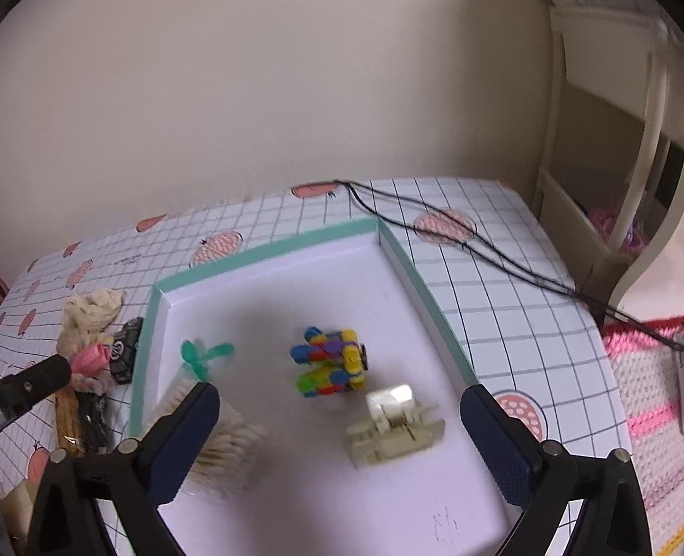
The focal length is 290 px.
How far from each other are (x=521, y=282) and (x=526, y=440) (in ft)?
0.663

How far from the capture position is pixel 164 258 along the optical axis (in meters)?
0.326

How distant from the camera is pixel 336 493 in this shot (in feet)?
0.438

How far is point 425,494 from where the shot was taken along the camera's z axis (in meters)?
0.126

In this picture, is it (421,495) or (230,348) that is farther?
(230,348)

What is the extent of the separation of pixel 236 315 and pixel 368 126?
0.304 meters

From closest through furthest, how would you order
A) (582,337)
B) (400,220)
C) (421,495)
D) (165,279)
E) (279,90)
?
(421,495), (582,337), (165,279), (400,220), (279,90)

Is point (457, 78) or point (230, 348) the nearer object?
point (230, 348)

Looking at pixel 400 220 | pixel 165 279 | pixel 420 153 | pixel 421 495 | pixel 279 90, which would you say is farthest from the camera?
pixel 420 153

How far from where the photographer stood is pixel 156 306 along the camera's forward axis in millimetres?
233

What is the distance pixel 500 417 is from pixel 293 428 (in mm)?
134

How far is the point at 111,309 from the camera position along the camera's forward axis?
0.251 meters

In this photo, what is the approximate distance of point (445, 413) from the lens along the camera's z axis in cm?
15.9

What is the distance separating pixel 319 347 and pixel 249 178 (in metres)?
0.346

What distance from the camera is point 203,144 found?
377mm

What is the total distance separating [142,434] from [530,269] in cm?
35.5

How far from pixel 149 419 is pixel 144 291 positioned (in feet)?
0.577

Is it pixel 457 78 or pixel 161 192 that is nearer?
pixel 457 78

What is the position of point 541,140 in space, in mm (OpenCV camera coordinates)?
(310, -221, 338)

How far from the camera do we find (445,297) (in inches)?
8.90

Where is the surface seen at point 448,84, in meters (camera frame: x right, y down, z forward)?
(0.144, -0.266, 0.313)

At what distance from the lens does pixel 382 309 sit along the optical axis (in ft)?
0.731

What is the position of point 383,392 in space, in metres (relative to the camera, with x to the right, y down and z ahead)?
(0.020, 0.054, 0.130)
